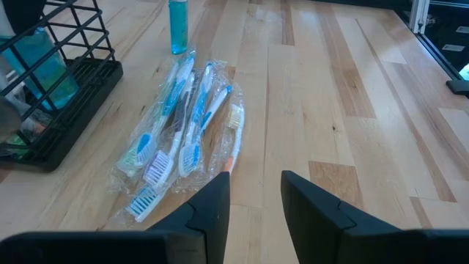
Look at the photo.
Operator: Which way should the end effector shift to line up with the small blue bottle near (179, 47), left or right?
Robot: Left.
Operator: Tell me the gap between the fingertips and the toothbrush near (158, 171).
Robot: Around 100 mm.
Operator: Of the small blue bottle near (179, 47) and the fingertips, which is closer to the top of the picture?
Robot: The small blue bottle near (179, 47).
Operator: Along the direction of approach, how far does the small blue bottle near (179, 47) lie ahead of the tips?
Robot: Around 262 mm.
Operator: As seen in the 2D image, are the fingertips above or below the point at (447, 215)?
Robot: Above.
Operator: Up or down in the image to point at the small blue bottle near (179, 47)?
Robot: Up.
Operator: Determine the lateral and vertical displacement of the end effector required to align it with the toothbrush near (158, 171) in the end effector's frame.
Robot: 69 mm left; 33 mm down.
